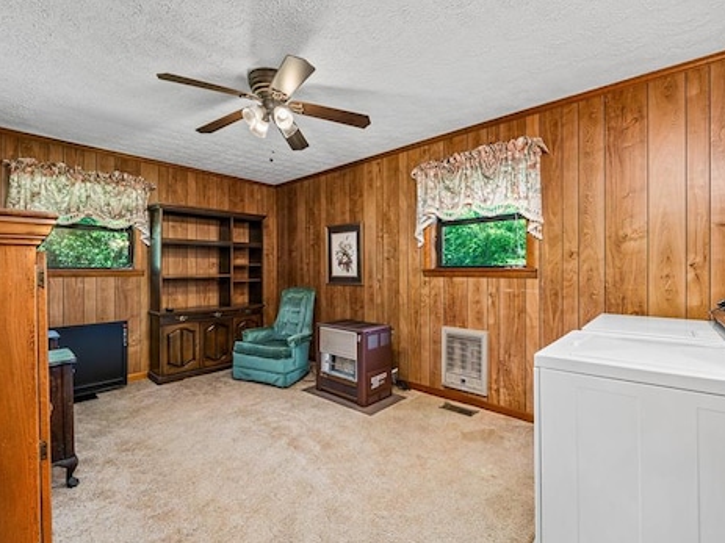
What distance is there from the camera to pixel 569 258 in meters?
2.95

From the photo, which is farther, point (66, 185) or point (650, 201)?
point (66, 185)

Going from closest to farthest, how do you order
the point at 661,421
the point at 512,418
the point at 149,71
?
the point at 661,421 → the point at 149,71 → the point at 512,418

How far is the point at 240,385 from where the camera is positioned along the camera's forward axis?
13.8 ft

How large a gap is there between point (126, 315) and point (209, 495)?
2858mm

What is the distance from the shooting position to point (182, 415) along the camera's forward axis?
337 centimetres

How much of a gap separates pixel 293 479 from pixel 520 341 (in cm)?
203

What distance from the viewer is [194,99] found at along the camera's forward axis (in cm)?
290

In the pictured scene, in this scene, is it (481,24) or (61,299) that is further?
(61,299)

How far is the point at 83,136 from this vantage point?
3736 millimetres

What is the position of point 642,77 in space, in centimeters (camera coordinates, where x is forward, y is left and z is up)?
(253, -185, 129)

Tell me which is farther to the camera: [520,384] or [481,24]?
[520,384]

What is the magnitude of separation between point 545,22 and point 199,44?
1841 mm

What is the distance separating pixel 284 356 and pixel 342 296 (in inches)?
41.9

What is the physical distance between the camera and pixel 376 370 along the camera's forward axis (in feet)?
12.1

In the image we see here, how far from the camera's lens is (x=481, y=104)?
2.99 meters

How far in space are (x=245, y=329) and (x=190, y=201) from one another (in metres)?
1.73

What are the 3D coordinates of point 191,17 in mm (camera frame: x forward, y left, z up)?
(1935, 841, 1254)

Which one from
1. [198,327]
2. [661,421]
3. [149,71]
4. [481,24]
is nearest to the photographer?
[661,421]

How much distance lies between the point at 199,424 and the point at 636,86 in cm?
405

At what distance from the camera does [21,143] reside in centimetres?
369

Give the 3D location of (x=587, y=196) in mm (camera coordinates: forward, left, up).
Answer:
(2835, -1658, 556)

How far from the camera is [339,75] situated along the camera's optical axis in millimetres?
2532
